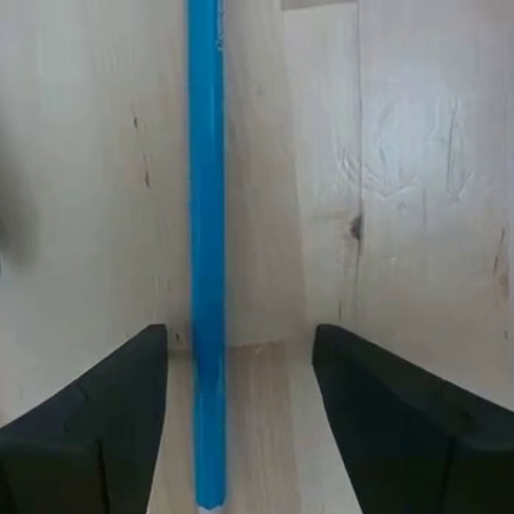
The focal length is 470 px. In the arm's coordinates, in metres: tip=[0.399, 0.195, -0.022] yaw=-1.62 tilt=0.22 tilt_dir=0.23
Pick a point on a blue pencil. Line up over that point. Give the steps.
Blue pencil: pixel (212, 222)
Where the gripper would land: (242, 339)
Offset right in the image: about -0.006 m
Offset up in the image: about 0.029 m
Image right, in the arm's axes = (cos(yaw), sin(yaw)) = (cos(-1.62), sin(-1.62)) = (-0.049, -0.999)
Image up, in the arm's axes = (-sin(yaw), cos(yaw)) = (0.999, -0.049)
Move = offset right * image right + offset up * image up = -0.006 * (-0.049, -0.999) + 0.029 * (0.999, -0.049) = (0.029, 0.005) m
Target = tip + move = (0.399, 0.195) + (0.029, 0.005) = (0.428, 0.200) m
Distance to move = sqrt(0.029^2 + 0.005^2) = 0.029 m
Lined up already (within 0.02 m)? 0.029 >= 0.02, so no
